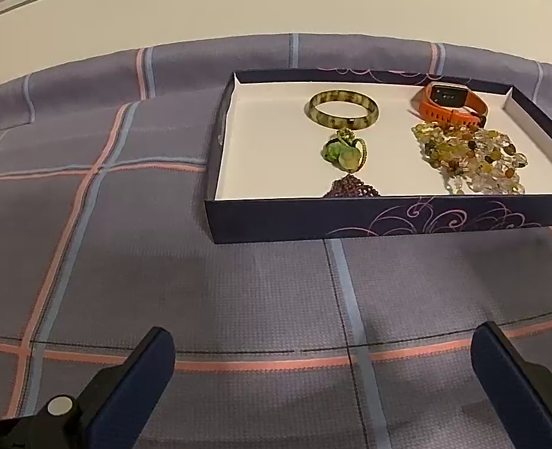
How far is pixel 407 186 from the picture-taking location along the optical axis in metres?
0.24

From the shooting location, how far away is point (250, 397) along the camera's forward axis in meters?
0.14

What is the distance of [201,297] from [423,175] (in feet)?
0.57

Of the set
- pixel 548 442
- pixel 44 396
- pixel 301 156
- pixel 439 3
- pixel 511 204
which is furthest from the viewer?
pixel 439 3

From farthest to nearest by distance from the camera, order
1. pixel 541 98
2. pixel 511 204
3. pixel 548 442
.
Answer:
pixel 541 98 → pixel 511 204 → pixel 548 442

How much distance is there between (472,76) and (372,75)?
16.5 centimetres

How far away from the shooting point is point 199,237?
21.2cm

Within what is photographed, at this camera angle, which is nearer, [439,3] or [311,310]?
[311,310]

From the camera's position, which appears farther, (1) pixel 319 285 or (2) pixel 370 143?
(2) pixel 370 143

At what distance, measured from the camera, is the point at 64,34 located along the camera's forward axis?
13.69 inches

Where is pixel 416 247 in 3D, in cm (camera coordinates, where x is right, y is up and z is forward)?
(8.2, -1.3, 20.1)

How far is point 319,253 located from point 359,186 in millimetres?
57

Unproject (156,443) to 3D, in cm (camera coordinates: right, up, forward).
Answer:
(-5.3, -9.0, 12.7)

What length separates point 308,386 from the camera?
0.481 ft

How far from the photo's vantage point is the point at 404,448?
0.12 m

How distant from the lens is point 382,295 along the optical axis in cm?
17.9

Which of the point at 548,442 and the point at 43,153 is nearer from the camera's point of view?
the point at 548,442

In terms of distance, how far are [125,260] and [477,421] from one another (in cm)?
20.0

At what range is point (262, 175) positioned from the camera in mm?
252

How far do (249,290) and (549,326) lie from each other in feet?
0.55

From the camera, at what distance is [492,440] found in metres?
0.12

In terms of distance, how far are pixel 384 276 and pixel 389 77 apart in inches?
8.78

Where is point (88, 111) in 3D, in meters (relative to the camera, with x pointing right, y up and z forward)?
(-0.204, 0.119, 0.344)
